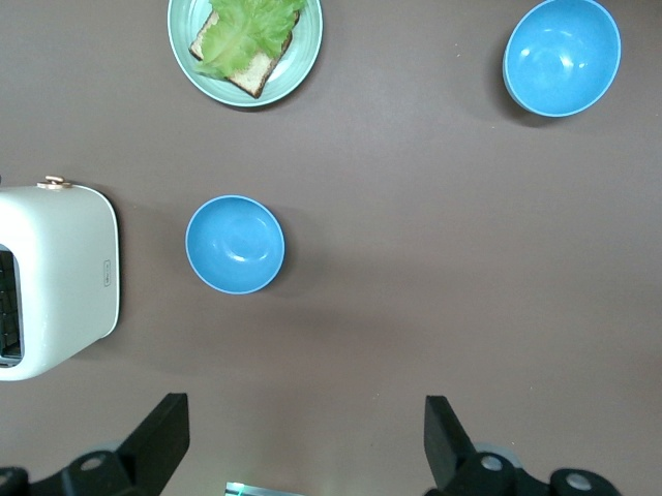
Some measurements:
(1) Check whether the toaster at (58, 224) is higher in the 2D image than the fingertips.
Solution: yes
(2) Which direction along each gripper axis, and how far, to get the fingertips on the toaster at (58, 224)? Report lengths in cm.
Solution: 31.6 cm to the left, 6.8 cm up, 31.1 cm forward
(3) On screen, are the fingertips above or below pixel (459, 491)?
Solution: above
